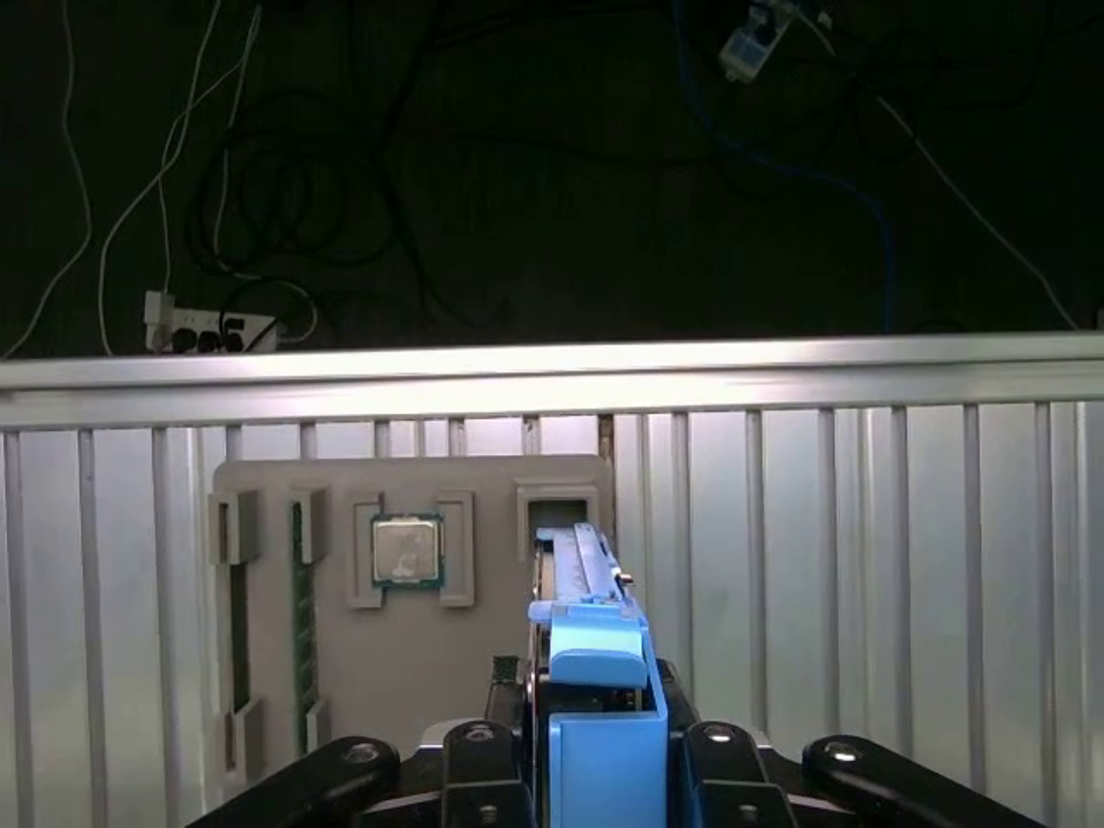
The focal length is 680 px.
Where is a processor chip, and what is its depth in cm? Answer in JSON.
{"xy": [404, 539], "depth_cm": 34.3}
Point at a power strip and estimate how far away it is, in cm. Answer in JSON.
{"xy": [175, 328], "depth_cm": 116.4}
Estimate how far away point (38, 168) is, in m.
1.186
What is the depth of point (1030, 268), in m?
1.196
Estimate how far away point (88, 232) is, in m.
1.187
